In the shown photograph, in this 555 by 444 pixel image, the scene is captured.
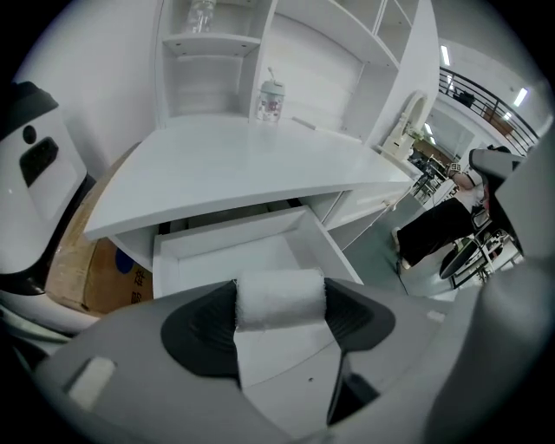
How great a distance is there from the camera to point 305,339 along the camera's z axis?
0.655 ft

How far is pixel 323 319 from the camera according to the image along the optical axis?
7.5cm

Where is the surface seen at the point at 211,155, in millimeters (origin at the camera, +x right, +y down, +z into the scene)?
(-97, -91, 164)

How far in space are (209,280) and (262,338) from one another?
151mm

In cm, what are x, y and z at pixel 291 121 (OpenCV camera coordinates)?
(5.7, -43.7, 50.5)

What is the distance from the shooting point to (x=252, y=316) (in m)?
0.07

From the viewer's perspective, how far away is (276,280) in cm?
7.6

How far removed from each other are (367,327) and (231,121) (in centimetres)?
46.0

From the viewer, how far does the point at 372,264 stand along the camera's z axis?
1.06 meters

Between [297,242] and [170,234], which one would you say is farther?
[297,242]

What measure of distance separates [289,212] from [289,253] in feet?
0.33

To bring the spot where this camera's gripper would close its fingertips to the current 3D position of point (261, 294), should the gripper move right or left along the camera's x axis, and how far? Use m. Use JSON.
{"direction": "left", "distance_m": 0.018}

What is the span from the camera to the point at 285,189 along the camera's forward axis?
146 mm

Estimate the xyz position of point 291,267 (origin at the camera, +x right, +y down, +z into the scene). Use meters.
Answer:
(0.030, 0.113, 0.293)

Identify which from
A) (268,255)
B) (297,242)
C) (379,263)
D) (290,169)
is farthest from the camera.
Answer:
(379,263)

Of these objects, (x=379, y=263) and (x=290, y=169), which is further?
(x=379, y=263)

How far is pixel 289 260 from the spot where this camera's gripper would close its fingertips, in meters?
0.20

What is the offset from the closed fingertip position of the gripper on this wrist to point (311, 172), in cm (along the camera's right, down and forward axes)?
(4.2, -12.5, 8.0)

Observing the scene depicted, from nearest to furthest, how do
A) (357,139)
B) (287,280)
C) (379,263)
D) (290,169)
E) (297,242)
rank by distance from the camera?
(287,280) → (290,169) → (297,242) → (357,139) → (379,263)

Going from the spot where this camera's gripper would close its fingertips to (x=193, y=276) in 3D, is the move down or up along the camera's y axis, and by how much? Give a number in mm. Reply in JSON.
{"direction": "down", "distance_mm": 63}

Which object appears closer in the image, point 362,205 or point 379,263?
point 362,205

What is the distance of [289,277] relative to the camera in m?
0.08

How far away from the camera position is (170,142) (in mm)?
177

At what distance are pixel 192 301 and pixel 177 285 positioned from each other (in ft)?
0.79

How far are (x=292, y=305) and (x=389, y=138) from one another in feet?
5.33

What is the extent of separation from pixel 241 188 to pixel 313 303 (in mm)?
119

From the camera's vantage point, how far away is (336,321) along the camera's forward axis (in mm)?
63
